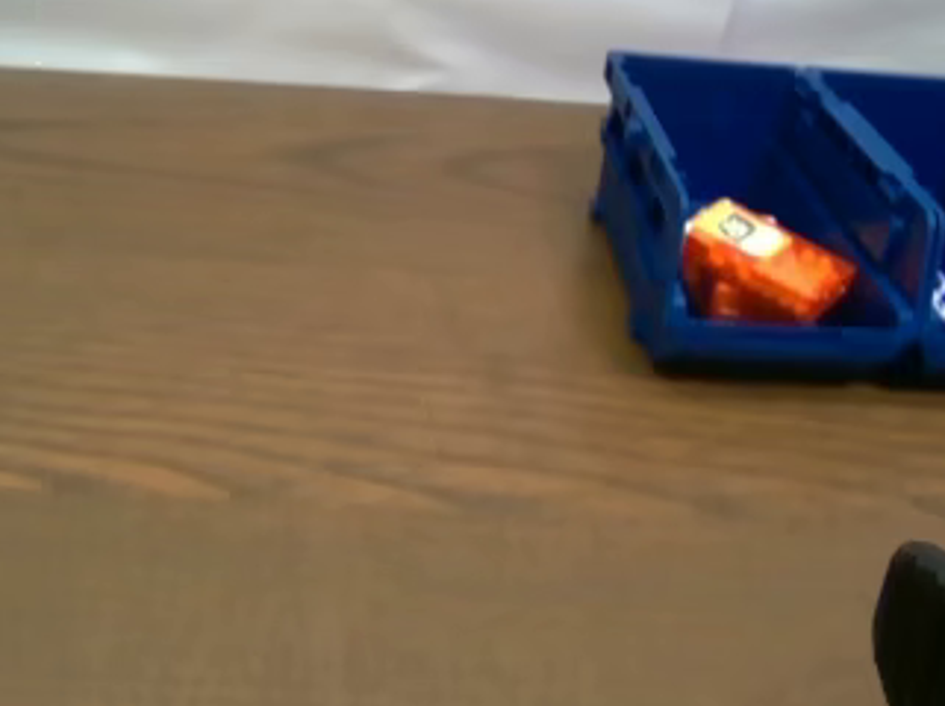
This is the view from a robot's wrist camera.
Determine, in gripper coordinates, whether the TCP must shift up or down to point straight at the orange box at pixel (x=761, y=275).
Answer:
down
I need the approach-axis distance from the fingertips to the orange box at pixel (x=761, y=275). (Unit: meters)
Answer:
0.275
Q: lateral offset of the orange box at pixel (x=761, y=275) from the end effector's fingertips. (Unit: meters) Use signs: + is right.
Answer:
0.128
